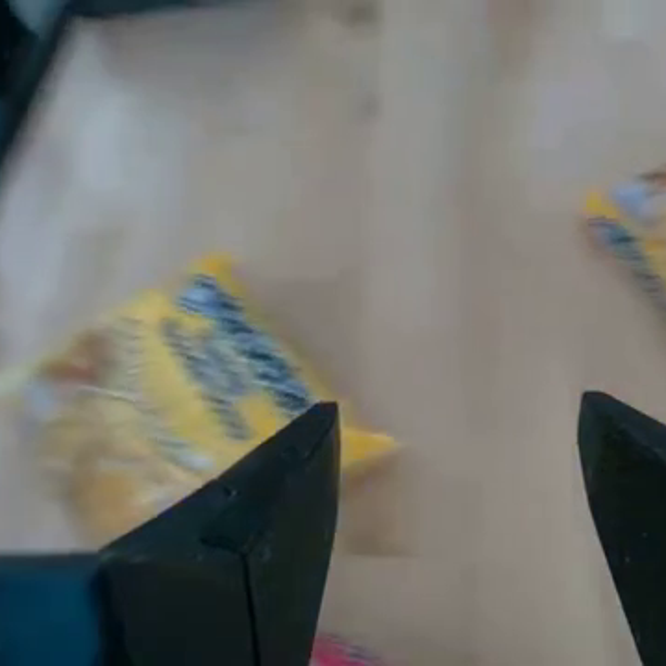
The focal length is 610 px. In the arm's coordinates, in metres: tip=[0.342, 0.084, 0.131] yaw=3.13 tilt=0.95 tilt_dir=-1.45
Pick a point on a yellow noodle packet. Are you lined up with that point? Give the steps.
Yellow noodle packet: pixel (174, 385)
Going straight down, the gripper lands at: (484, 581)
Offset right in the picture ≈ -0.112 m
Offset up in the picture ≈ 0.067 m
Picture right, in the arm's axes = (cos(yaw), sin(yaw)) = (cos(3.13), sin(3.13)) = (-1.000, 0.012)
Picture up, in the arm's axes = (-sin(yaw), cos(yaw)) = (-0.012, -1.000)
Move = offset right * picture right + offset up * picture up = -0.112 * (-1.000, 0.012) + 0.067 * (-0.012, -1.000) = (0.111, -0.068) m
New position = tip + move = (0.342, 0.084) + (0.111, -0.068) = (0.453, 0.016) m
Distance to move = sqrt(0.111^2 + (-0.068)^2) = 0.130 m
Lined up (within 0.02 m)? 0.130 >= 0.02, so no
